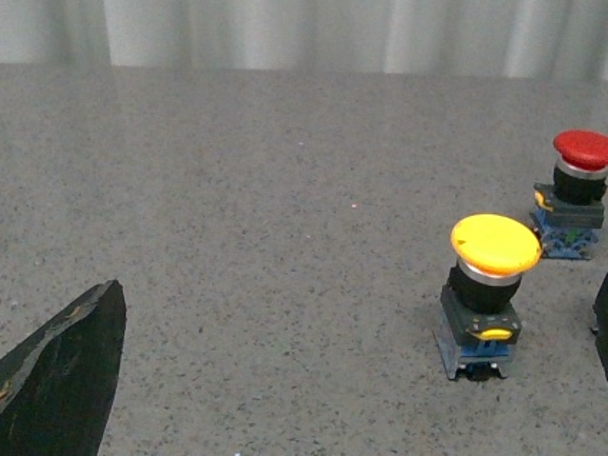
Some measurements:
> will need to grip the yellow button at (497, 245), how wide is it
around 3.8 cm
